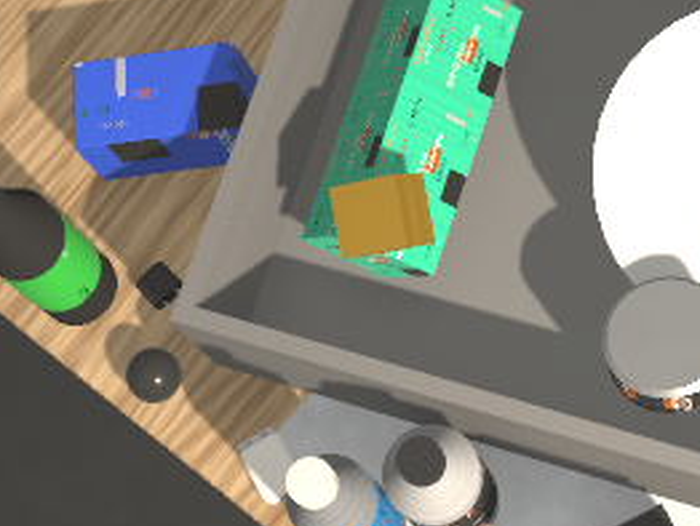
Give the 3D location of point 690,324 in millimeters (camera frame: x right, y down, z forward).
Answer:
(217, 39, 1292)

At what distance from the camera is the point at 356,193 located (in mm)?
1320

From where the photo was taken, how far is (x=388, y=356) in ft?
4.69

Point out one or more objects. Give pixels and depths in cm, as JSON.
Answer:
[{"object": "block", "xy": [383, 214], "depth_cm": 131.3}, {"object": "plug", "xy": [268, 463], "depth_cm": 141.3}, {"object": "ball", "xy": [153, 375], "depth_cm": 142.3}]

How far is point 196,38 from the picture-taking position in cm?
153.8

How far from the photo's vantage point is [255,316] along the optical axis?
1458 mm

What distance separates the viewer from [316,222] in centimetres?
140.5

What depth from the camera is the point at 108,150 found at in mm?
1460

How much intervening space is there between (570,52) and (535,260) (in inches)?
6.31

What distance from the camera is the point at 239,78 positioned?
145.4 cm

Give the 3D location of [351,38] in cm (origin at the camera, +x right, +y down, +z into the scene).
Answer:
(0.1, -16.8, 150.8)

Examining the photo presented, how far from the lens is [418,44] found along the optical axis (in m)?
1.39
